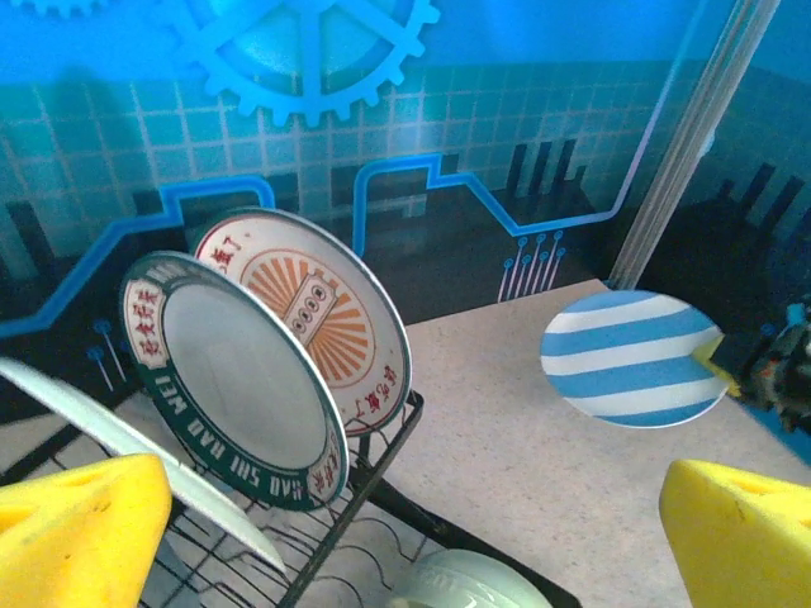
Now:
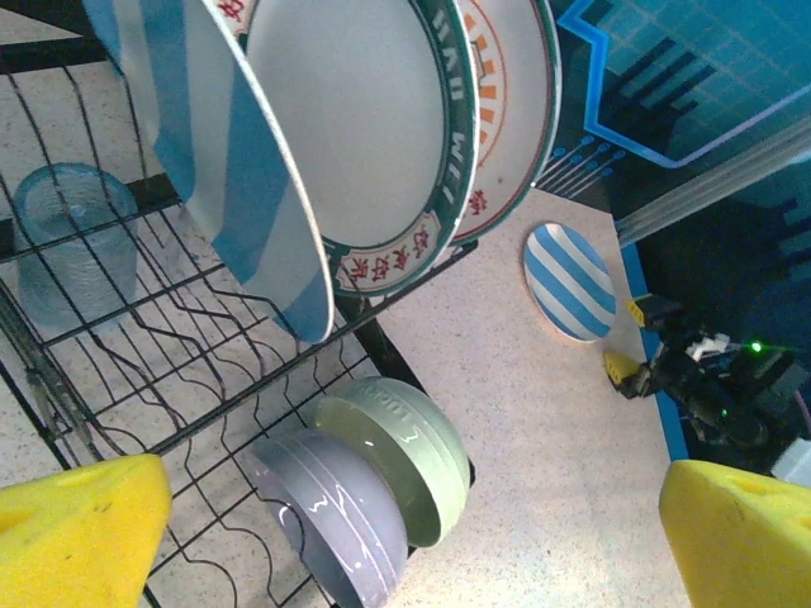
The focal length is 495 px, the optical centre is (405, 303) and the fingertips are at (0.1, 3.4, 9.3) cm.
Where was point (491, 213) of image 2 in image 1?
[400, 378]
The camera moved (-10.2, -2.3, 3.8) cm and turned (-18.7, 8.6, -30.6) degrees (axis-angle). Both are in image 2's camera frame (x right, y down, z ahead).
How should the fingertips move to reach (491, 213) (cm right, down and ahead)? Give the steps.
Match in image 1: (400, 378)
Lens distortion: small
With the camera's turn undone = (400, 378) rotated by (18.7, -8.6, 30.6) degrees = (332, 189)
Disparity in x = 332 - 491 = -159 px
Pixels from centre = 332 - 405 = -73 px
Depth = (focal length × move right - pixels from centre × move ahead) / disparity = (495 × (-10.2) - (-73) × 3.8) / (-159) = (-5049 - (-277.4)) / (-159) = -4771.6 / (-159) = 30.0 cm
Right of the camera = (x - centre x) × depth / focal length = (491 - 405) × 30.0 / 495 = 5.2 cm
Down from the camera = (y - centre y) × depth / focal length = (213 - 303) × 30.0 / 495 = -5.5 cm
Offset = (right, down, depth) - fingertips = (5.2, -5.5, 30.0) - (0.1, 3.4, 9.3) = (5.1, -8.9, 20.7) cm
Is that point where the fingertips would close? no
